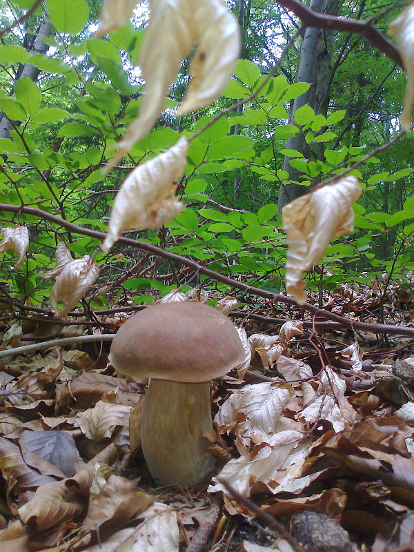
> From this vantage point, how far off is the thick white stem near (176, 432) in millimetres?
Depth: 343 millimeters.
> Relative to the camera, is the hanging dried leaf near (315, 228) nearer than the spot at (171, 388)? True or false?
True
> Camera distance of the brown mushroom cap near (176, 343) in millimetres?
The brown mushroom cap near (176, 343) sits about 304 millimeters away.
> What's the depth to the mushroom near (176, 381) in millimetres?
It's roughly 317 millimeters from the lens.
> What's the depth of the spot at (33, 457) in this frame in millimetres?
Estimated at 332 millimeters.
> How far is the spot at (156, 334) from me, looking through this camera in millimetres?
It's about 308 millimeters away.
> Estimate how far the brown mushroom cap near (176, 343) lies from the mushroom near (176, 381) in the physical scene. Give it in millimetres.
About 34 millimeters, straight-line.
> Estimate the camera's range to the spot at (295, 440). Give it in millimetres.
Estimated at 339 millimeters.
